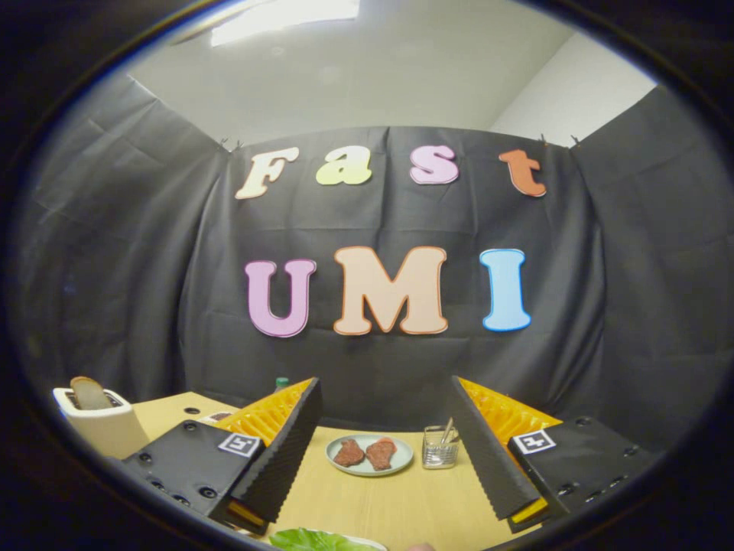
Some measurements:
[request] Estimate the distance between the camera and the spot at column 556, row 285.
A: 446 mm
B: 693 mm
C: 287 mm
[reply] B: 693 mm
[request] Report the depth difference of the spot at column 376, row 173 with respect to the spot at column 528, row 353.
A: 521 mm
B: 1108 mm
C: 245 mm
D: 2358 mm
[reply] C: 245 mm
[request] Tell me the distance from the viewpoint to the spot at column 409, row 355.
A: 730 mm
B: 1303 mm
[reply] A: 730 mm
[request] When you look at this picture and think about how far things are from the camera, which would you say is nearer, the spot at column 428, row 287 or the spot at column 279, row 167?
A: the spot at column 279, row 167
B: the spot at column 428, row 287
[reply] B: the spot at column 428, row 287
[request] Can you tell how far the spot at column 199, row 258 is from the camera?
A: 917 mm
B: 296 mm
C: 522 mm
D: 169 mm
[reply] A: 917 mm
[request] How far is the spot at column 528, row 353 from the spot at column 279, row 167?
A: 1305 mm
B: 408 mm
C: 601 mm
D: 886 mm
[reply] A: 1305 mm
